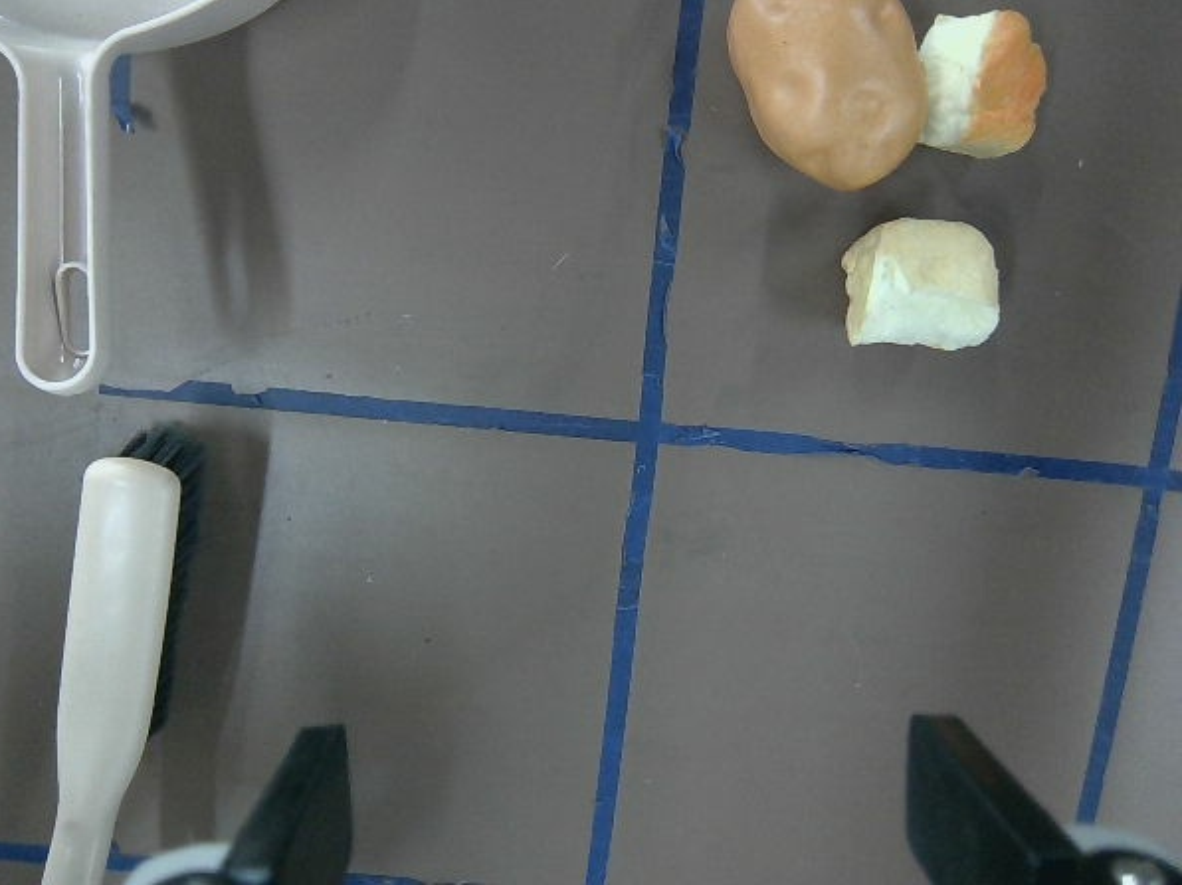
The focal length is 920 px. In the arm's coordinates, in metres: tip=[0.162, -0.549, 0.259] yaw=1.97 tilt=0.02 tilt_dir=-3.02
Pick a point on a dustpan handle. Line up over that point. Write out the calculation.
Dustpan handle: at (62, 137)
Spot straight below the gripper: (577, 482)
Gap right in the picture ≈ -0.189 m
Gap up in the picture ≈ 0.147 m
Picture right, in the arm's axes = (cos(yaw), sin(yaw)) = (cos(1.97), sin(1.97)) = (-0.389, 0.921)
Picture up, in the arm's axes = (-sin(yaw), cos(yaw)) = (-0.921, -0.389)
Move = gap right * picture right + gap up * picture up = -0.189 * (-0.389, 0.921) + 0.147 * (-0.921, -0.389) = (-0.062, -0.231) m
New position = tip + move = (0.162, -0.549) + (-0.062, -0.231) = (0.100, -0.780) m
Length of the move = sqrt((-0.062)^2 + (-0.231)^2) = 0.239 m
Already lined up (within 0.02 m)? 0.239 >= 0.02, so no
